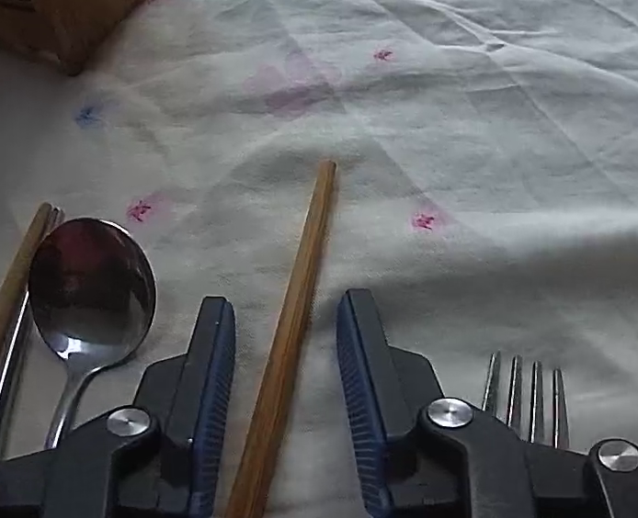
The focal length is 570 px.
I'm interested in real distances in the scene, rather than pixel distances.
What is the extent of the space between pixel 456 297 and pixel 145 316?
7.2cm

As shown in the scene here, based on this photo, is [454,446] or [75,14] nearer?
[454,446]

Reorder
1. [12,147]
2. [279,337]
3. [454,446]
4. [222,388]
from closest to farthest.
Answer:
1. [454,446]
2. [222,388]
3. [279,337]
4. [12,147]

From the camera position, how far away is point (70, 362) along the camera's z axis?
124 millimetres

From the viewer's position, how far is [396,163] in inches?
5.93

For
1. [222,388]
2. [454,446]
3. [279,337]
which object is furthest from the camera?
[279,337]

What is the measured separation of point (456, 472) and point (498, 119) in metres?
0.110

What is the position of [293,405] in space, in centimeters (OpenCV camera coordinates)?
(-0.5, 3.2, 12.2)

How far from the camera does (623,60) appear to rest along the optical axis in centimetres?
16.5

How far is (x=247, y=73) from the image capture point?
17.0cm

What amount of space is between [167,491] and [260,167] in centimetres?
9.7

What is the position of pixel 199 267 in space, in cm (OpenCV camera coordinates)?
(-3.0, 0.3, 13.9)

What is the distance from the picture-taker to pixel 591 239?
0.439 feet

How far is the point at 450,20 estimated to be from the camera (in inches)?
6.96

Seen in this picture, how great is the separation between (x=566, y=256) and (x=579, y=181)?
26 mm

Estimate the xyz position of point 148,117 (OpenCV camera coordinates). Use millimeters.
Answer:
(-52, -43, 163)

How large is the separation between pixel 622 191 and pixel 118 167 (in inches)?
5.67

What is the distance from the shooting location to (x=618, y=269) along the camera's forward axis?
130mm

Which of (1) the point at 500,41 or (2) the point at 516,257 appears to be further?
(1) the point at 500,41

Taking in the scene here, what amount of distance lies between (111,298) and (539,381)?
0.322 feet

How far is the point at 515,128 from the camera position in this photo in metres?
0.154

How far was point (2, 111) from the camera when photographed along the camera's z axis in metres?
0.168

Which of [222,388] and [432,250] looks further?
[432,250]
